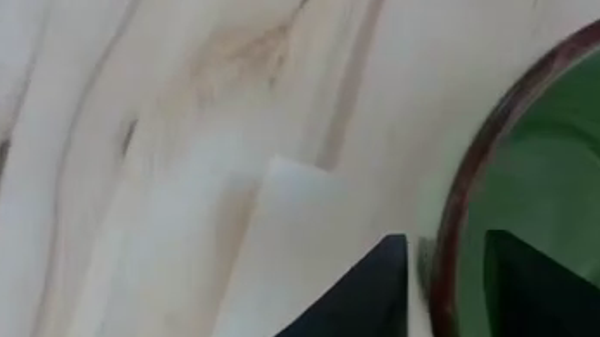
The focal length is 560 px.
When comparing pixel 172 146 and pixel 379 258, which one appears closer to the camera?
pixel 379 258

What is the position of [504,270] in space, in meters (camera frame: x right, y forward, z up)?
(0.032, 0.085, -0.016)

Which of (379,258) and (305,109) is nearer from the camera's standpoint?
(379,258)

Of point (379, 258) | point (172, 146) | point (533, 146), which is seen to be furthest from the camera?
point (172, 146)

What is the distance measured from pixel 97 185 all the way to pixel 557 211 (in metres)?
0.141

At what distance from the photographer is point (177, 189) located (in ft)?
0.592

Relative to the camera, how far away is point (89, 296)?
0.608ft

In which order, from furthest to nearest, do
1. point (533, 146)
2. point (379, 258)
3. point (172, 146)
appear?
1. point (172, 146)
2. point (533, 146)
3. point (379, 258)

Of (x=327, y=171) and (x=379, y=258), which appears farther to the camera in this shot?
(x=327, y=171)

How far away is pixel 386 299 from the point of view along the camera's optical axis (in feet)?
0.247

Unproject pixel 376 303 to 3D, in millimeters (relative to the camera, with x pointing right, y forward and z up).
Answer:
(10, 74, -18)

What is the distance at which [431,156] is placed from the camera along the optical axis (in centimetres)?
17.1

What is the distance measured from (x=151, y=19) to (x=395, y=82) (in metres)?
0.076

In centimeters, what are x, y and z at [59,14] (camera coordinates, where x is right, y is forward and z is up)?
(-7.1, 18.1, 4.7)

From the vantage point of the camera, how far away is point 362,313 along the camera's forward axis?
0.072 meters

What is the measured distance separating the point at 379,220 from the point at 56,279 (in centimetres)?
10.1

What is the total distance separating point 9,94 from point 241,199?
7.7 cm

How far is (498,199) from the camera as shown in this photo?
0.528 ft

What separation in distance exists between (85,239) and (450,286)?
0.135 metres

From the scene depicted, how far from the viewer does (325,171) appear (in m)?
0.175

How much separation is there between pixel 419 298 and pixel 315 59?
0.081m

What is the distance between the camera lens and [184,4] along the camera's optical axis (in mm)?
177

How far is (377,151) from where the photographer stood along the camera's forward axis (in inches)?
6.81
